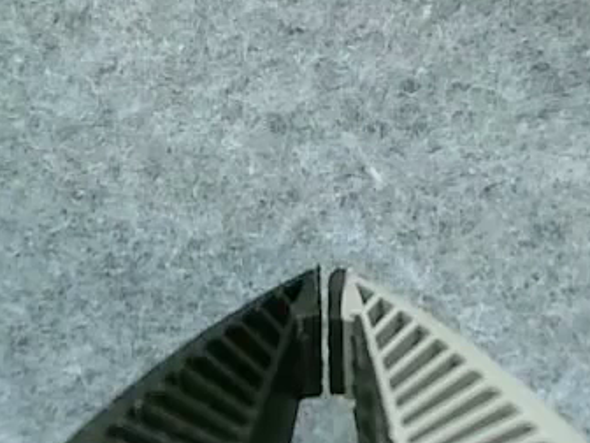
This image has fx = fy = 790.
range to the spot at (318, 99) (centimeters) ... 14
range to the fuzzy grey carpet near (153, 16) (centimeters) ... 15
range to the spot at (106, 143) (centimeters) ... 15
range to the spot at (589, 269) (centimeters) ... 13
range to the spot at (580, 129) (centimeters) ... 13
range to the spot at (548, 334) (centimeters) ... 13
